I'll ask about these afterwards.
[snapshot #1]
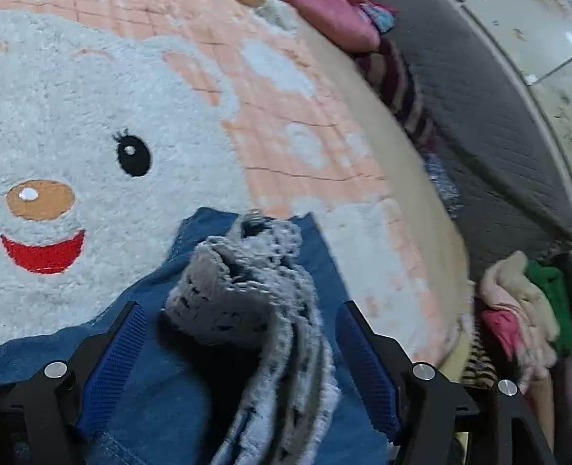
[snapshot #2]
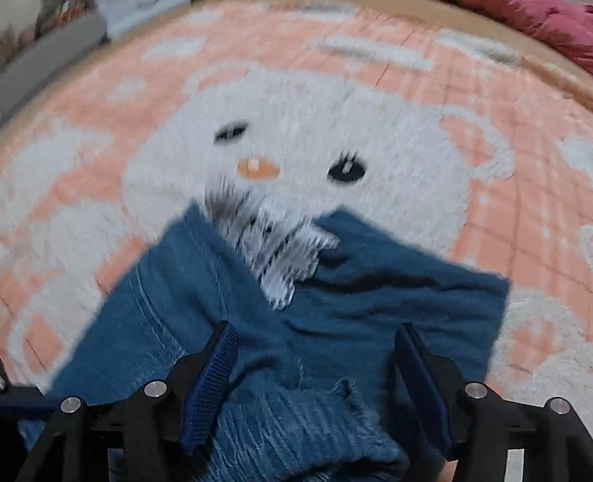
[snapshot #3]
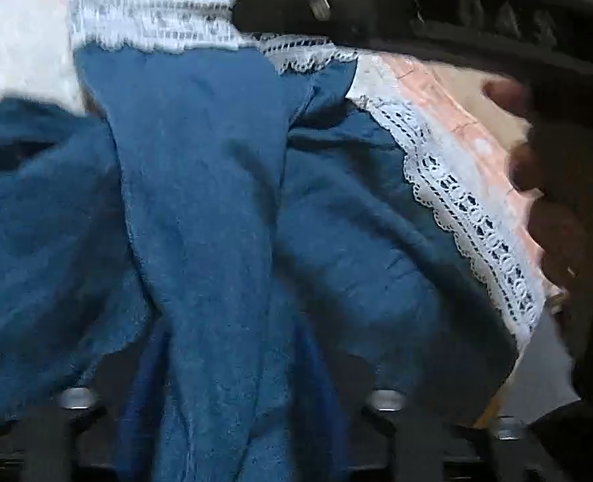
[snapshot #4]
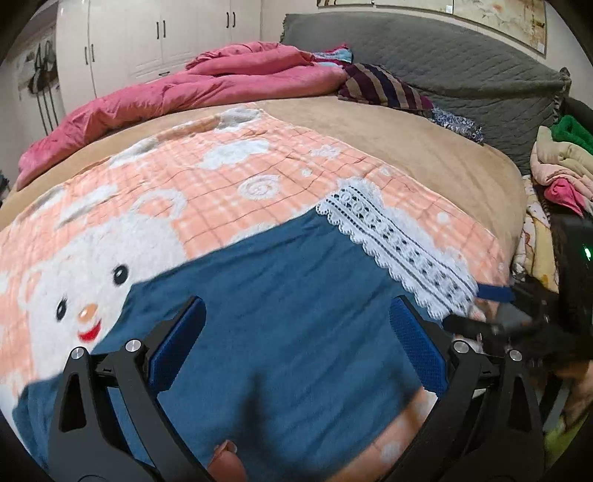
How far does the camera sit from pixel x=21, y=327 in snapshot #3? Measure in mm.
89 millimeters

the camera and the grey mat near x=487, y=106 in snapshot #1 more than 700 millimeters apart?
yes

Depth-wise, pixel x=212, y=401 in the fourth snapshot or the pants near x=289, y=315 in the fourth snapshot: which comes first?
pixel x=212, y=401 in the fourth snapshot

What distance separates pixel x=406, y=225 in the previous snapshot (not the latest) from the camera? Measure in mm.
207 millimeters

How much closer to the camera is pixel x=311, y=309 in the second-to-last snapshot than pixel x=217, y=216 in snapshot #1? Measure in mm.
29 millimeters

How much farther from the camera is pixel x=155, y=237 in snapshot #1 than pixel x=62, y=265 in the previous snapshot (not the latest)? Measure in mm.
62 millimeters

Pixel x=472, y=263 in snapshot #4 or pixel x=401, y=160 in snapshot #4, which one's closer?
pixel x=472, y=263 in snapshot #4

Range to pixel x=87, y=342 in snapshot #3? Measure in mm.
104 millimeters

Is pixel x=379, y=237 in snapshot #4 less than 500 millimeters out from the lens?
yes

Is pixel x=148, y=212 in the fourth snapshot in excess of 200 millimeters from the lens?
yes

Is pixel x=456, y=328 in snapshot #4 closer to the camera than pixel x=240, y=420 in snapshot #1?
no

